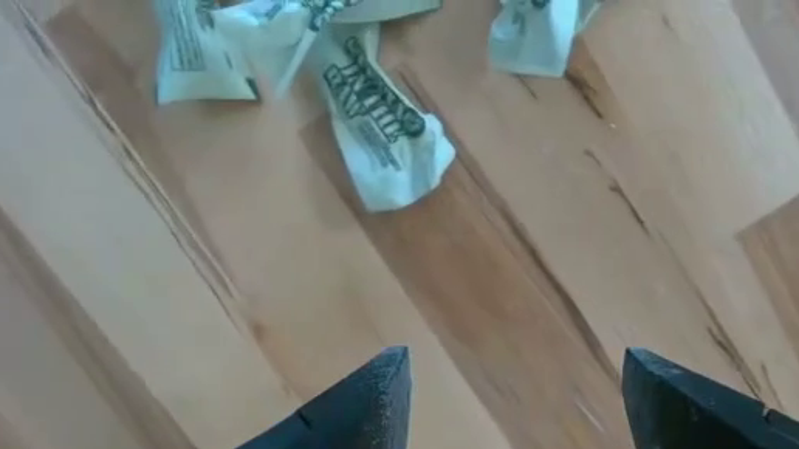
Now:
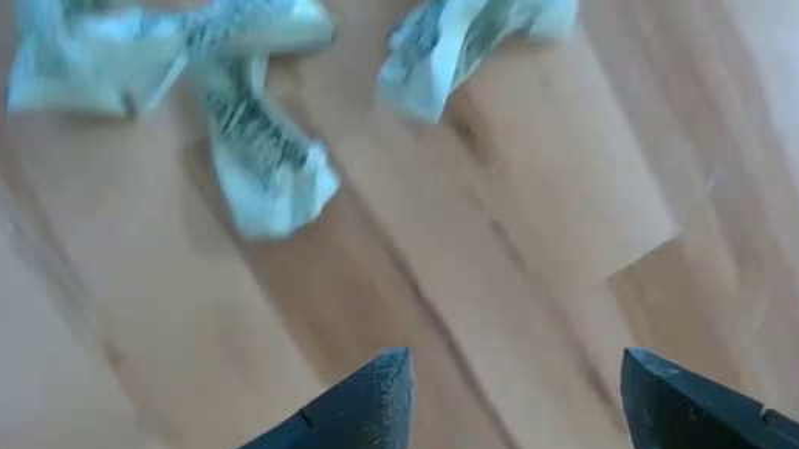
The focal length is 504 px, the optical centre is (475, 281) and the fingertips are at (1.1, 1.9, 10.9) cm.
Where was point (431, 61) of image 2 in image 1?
[550, 11]
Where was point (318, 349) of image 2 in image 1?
[439, 317]
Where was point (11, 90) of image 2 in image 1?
[159, 88]
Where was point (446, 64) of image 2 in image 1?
[566, 13]
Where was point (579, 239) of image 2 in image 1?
[706, 193]
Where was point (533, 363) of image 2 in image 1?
[658, 326]
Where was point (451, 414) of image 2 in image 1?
[574, 381]
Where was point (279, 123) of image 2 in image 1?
[396, 94]
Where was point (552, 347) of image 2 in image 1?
[677, 310]
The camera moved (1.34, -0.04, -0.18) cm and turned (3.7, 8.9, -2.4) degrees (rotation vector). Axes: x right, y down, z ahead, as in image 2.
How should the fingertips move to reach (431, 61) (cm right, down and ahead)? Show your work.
Match in image 1: (550, 11)
Lens distortion: small
Without the rotation = (550, 11) rotated by (-3.7, -8.9, 2.4) degrees = (480, 56)
Parallax in x = 480 - 431 = 49 px
Pixels from centre = 480 - 475 = 5 px
Depth = (focal length * move right - pixels from centre * move ahead) / parallax = (504 * 1.34 - 5 * (-0.18)) / 49 = (675.36 - (-0.9)) / 49 = 676.26 / 49 = 13.8 cm
Right of the camera = (x - centre x) * depth / focal length = (431 - 475) * 13.8 / 504 = -1.2 cm
Down from the camera = (y - centre y) * depth / focal length = (61 - 281) * 13.8 / 504 = -6.0 cm
Offset = (right, down, depth) - fingertips = (-1.2, -6.0, 13.8) - (1.1, 1.9, 10.9) = (-2.3, -7.9, 2.9) cm
Between the fingers? no
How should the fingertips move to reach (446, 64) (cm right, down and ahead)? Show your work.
Match in image 1: (566, 13)
Lens distortion: small
Without the rotation = (566, 13) rotated by (-3.7, -8.9, 2.4) degrees = (495, 60)
Parallax in x = 495 - 446 = 49 px
Pixels from centre = 495 - 475 = 20 px
Depth = (focal length * move right - pixels from centre * move ahead) / parallax = (504 * 1.34 - 20 * (-0.18)) / 49 = (675.36 - (-3.6)) / 49 = 678.96 / 49 = 13.9 cm
Right of the camera = (x - centre x) * depth / focal length = (446 - 475) * 13.9 / 504 = -0.8 cm
Down from the camera = (y - centre y) * depth / focal length = (64 - 281) * 13.9 / 504 = -6.0 cm
Offset = (right, down, depth) - fingertips = (-0.8, -6.0, 13.9) - (1.1, 1.9, 10.9) = (-1.9, -7.9, 3.0) cm
Between the fingers? no
